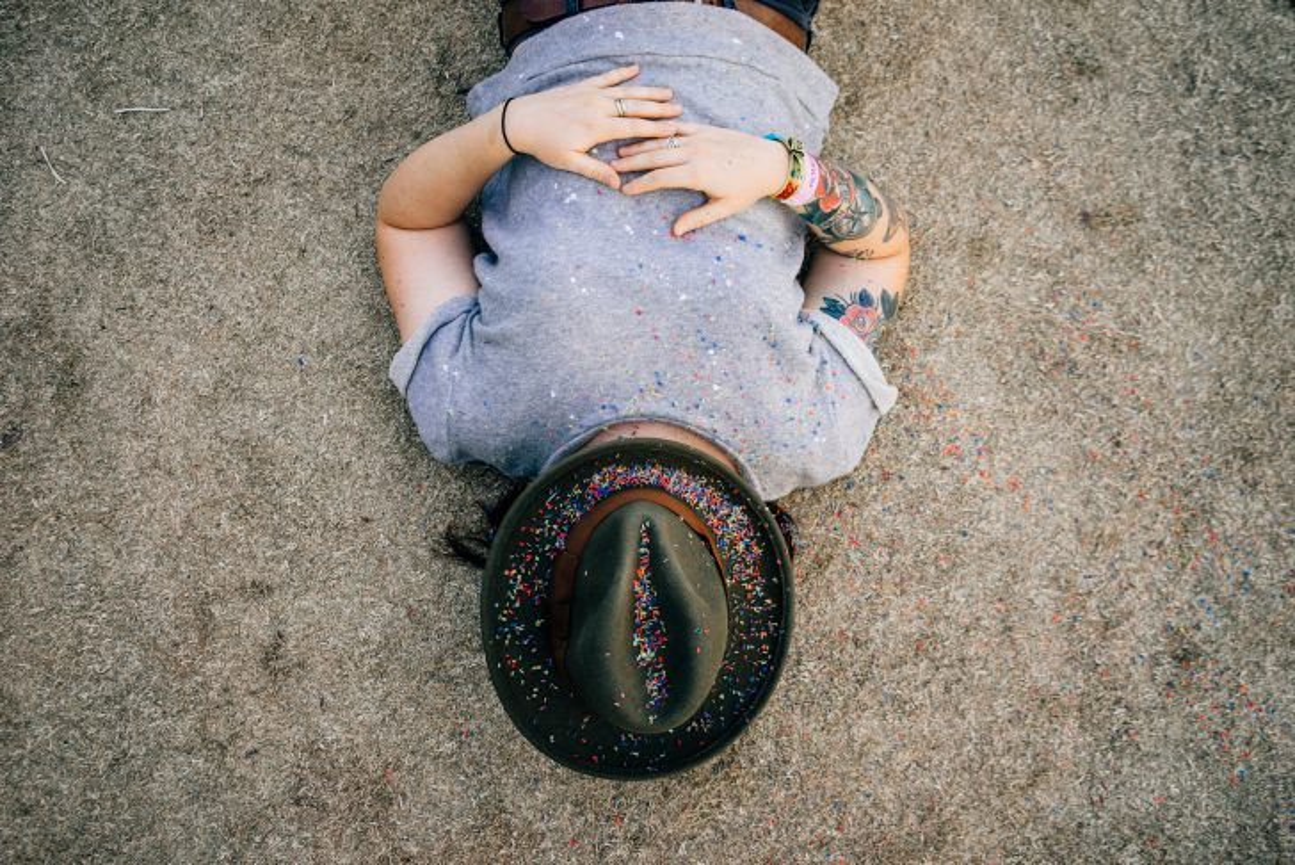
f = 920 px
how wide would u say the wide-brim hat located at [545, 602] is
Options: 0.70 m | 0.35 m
0.35 m

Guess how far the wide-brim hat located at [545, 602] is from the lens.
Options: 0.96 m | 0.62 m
0.96 m

